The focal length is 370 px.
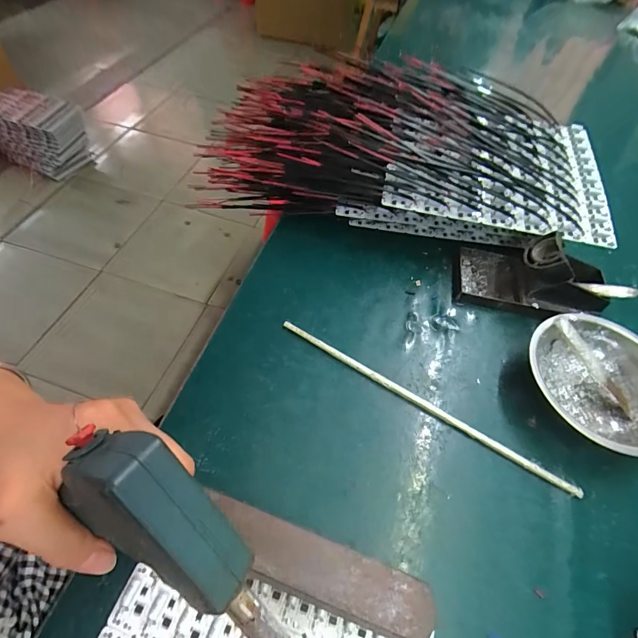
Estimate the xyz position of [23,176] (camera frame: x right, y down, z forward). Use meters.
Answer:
(-1.131, -0.544, 1.409)

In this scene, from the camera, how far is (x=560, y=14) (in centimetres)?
109.0

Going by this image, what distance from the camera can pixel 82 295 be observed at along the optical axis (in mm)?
1173

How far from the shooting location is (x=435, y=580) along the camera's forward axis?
0.258 metres

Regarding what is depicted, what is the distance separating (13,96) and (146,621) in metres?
1.700

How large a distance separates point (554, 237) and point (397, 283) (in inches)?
6.19

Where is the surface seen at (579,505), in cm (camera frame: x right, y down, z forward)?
(20.4, 14.5, 28.8)

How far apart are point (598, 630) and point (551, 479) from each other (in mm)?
94

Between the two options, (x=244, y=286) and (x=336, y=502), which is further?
(x=244, y=286)

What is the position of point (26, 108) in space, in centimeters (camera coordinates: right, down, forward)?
(-101.1, -72.6, 127.3)

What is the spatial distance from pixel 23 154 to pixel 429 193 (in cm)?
157.9

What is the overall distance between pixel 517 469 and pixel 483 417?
47 mm

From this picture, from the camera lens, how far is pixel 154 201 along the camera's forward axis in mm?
1315

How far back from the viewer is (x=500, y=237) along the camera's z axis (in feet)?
1.445

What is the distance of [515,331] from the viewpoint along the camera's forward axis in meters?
0.377

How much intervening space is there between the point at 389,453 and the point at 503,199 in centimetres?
28.7

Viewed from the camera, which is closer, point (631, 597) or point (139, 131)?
point (631, 597)

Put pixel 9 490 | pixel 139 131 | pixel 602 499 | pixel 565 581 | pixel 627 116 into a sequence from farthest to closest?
pixel 139 131 → pixel 627 116 → pixel 602 499 → pixel 565 581 → pixel 9 490

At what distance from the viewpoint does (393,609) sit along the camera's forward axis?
230 millimetres

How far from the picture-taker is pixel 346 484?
28.5 centimetres

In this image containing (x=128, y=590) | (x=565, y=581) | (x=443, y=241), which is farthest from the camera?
(x=443, y=241)

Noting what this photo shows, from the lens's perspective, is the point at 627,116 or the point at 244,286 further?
the point at 627,116

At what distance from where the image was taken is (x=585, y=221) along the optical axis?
15.19 inches
